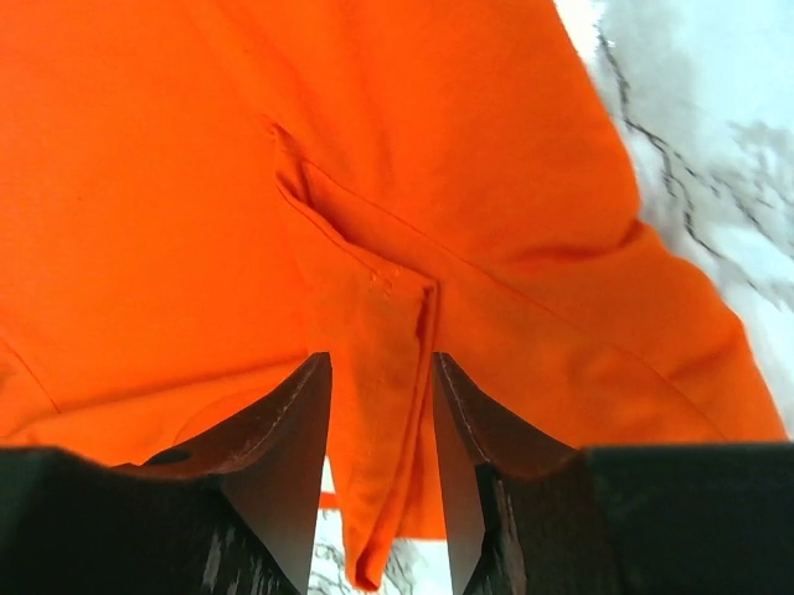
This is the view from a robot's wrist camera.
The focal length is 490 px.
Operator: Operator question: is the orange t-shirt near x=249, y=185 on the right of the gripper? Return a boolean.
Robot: false
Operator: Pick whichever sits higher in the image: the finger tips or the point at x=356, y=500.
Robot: the finger tips
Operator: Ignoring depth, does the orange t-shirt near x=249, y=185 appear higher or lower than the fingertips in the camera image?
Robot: higher
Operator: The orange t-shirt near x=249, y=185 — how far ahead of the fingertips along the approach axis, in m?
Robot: 0.077m
